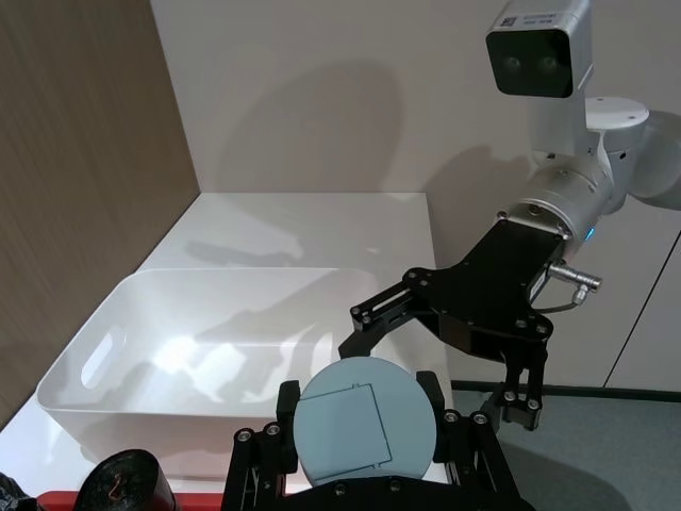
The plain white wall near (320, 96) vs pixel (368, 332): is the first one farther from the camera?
Yes.
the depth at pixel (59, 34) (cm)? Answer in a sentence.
Pixel (59, 34) is at a depth of 52.8 centimeters.
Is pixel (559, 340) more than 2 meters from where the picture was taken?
No.
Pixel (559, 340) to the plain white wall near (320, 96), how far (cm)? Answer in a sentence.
Measured point to point, pixel (559, 340) and the plain white wall near (320, 96) are 81.0 centimeters apart.
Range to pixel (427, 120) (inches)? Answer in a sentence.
From the lens, pixel (427, 120) is about 30.8 inches away.
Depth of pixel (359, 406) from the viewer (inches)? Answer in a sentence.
Pixel (359, 406) sits 6.2 inches from the camera.
